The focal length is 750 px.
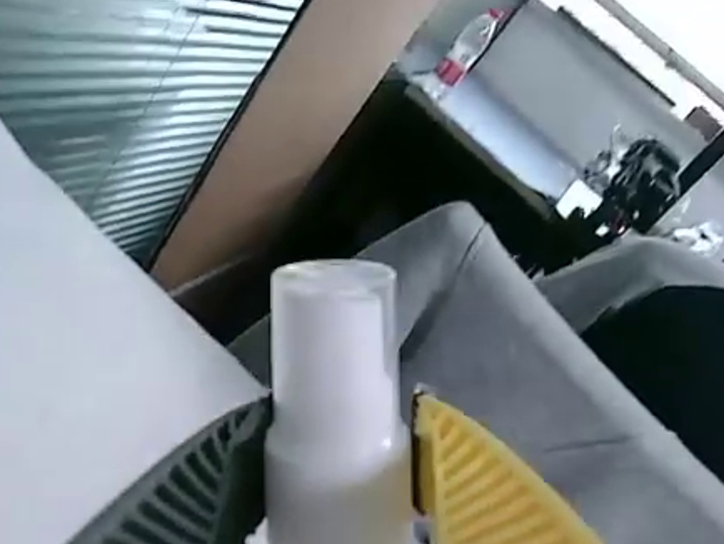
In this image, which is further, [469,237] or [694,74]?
[694,74]

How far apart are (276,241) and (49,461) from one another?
0.972 meters

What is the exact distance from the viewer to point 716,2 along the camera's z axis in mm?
1737

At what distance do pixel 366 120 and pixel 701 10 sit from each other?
921 mm

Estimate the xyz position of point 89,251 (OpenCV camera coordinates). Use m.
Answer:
(-0.202, -0.015, 0.557)

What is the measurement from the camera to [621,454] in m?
0.483

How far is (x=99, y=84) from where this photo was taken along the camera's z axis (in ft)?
2.384

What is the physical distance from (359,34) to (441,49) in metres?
0.456

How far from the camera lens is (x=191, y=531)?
0.094m

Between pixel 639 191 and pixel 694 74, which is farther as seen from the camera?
pixel 694 74

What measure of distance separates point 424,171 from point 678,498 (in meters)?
1.027

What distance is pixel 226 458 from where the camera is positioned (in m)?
0.108

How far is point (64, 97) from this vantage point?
703 millimetres

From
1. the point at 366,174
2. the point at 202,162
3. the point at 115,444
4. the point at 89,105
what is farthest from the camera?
the point at 366,174

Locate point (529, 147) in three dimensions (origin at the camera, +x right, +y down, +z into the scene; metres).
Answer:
(0.352, -0.261, 1.576)

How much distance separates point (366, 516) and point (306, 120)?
1.047 meters

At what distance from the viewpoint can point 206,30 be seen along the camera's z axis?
79.4cm

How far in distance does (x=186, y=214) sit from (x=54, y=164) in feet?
0.844

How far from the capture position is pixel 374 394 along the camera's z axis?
115 mm

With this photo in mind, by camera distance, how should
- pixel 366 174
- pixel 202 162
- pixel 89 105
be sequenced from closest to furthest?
1. pixel 89 105
2. pixel 202 162
3. pixel 366 174

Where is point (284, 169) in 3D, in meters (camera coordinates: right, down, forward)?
(-0.122, -0.162, 1.181)

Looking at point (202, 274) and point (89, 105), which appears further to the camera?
point (202, 274)

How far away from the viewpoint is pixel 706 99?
176.1 centimetres
